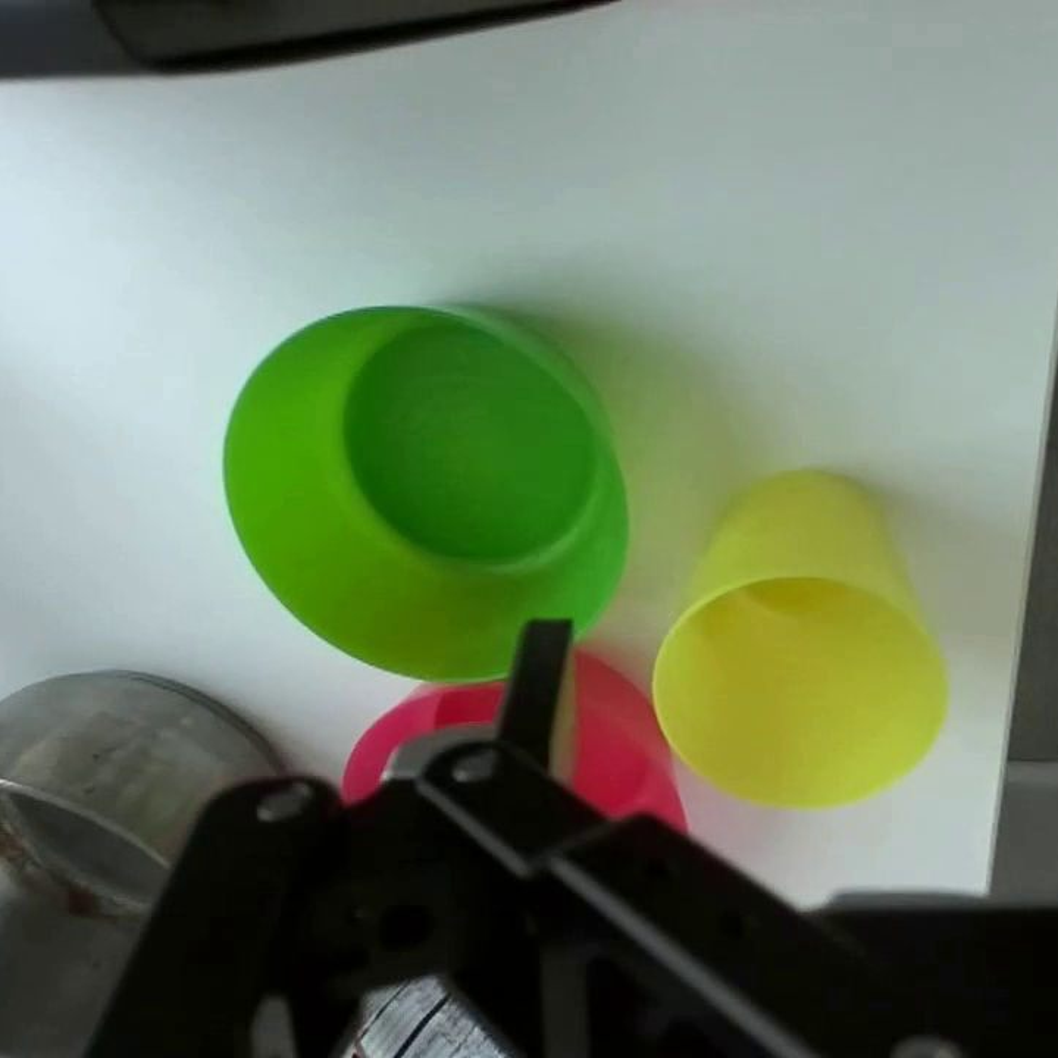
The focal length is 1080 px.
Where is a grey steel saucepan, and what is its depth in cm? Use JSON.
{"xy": [112, 750], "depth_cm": 36.0}
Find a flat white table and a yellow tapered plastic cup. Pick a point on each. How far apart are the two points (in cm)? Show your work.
Flat white table: pixel (861, 296), depth ≈ 31.3 cm
Yellow tapered plastic cup: pixel (805, 698), depth ≈ 32.8 cm
Gap across the image ≈ 12.0 cm
Depth gap = 32.8 - 31.3 = 1.5 cm
Straight-line distance = √(gap across the image² + depth gap²) = √(12.0² + 1.5²) = 12.1 cm
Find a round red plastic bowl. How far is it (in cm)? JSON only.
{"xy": [619, 735], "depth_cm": 39.1}
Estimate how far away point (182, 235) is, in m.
0.329
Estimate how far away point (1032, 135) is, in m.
0.288
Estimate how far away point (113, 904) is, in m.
0.458
